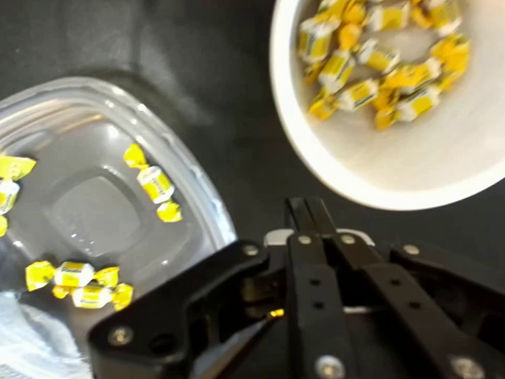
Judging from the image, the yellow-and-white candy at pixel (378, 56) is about 24 mm long.
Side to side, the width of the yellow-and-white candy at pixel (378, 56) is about 15 mm.
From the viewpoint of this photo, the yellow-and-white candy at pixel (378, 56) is 230 mm away.
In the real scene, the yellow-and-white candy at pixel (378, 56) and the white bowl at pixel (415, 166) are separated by 70 mm, point to point.
